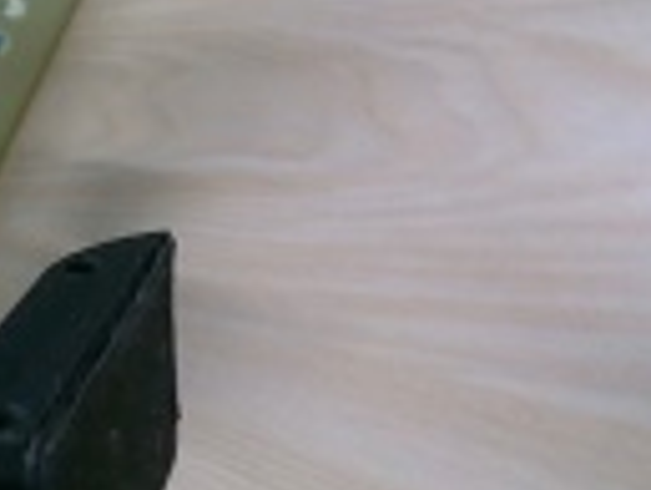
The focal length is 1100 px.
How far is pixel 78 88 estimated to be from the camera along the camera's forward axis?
1.279 feet

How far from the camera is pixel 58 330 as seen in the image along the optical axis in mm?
83

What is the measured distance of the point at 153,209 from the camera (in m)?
0.313

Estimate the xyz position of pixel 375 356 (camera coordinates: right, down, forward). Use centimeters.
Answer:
(1.0, 2.2, 22.0)

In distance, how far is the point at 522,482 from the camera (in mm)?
181

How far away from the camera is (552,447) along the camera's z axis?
0.179m

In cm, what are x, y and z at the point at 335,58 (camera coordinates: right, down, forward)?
(0.3, -4.7, 27.3)

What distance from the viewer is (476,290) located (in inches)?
8.10

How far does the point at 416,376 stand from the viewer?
0.209m

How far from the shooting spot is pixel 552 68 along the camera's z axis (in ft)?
0.699

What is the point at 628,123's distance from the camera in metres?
0.193

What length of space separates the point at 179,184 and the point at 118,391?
0.229 m

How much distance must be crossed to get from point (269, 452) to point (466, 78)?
0.089 metres

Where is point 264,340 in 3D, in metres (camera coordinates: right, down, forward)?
(-0.013, 0.022, 0.249)

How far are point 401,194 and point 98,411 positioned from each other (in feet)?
0.523
